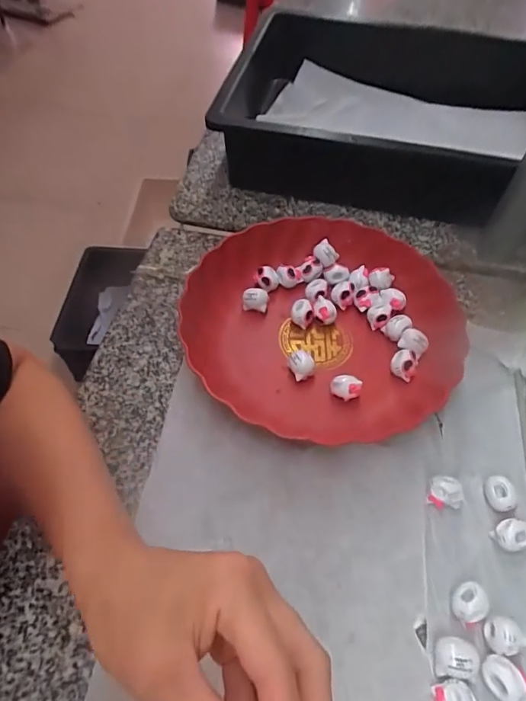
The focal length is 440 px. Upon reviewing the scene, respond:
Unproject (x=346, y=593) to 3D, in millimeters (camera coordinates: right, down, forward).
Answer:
(58, 171, 311)

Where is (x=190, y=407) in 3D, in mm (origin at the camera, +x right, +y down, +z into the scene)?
(-63, 50, 388)

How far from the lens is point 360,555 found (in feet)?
1.065

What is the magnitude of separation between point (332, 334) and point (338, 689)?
0.277m

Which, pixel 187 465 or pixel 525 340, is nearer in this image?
pixel 187 465

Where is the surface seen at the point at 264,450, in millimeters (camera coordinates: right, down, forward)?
(2, 80, 355)

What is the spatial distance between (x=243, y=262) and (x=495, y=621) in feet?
1.146

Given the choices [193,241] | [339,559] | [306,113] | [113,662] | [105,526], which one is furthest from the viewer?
[306,113]

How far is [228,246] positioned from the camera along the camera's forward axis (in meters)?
0.434

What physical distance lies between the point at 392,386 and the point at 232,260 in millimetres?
193

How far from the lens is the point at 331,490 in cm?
34.3

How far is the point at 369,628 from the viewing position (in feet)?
0.981

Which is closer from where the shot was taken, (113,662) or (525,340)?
(113,662)

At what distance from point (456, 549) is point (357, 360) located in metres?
0.173

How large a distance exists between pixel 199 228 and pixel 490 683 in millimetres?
486

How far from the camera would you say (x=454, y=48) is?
708mm

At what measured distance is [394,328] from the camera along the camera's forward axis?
0.421m

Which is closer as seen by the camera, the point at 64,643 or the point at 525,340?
the point at 64,643

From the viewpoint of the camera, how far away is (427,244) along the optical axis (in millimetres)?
513

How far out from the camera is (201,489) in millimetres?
345

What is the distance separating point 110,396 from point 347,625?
0.258 metres

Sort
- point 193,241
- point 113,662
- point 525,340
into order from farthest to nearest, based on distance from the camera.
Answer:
point 193,241, point 525,340, point 113,662

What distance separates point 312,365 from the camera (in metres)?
0.394
